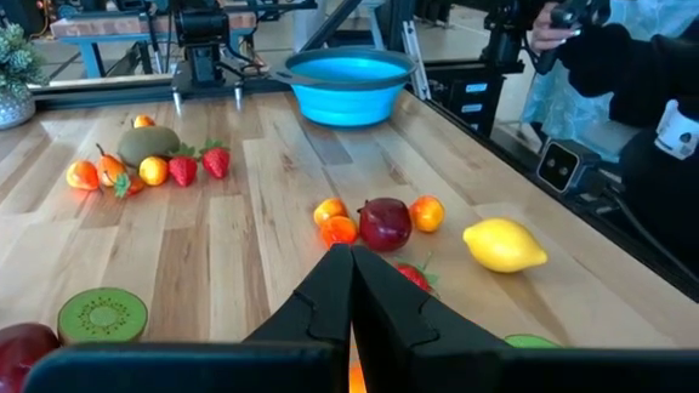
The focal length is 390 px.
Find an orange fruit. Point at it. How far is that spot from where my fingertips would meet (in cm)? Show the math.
Where the fingertips would meet: at (349, 269), depth ≈ 11.0 cm
Orange fruit: at (427, 211), depth ≈ 36.7 cm
Ahead = object depth - fingertip depth = 36.7 - 11.0 = 25.7 cm
Right of the fingertips ≈ 9.7 cm
Down from the fingertips ≈ -0.9 cm
Distance = √(ahead² + right² + down²) = √(25.7² + 9.7² + (-0.9)²) = 27.5 cm
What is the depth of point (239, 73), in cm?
74.6
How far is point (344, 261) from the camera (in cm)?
9.2
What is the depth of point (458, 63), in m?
0.824
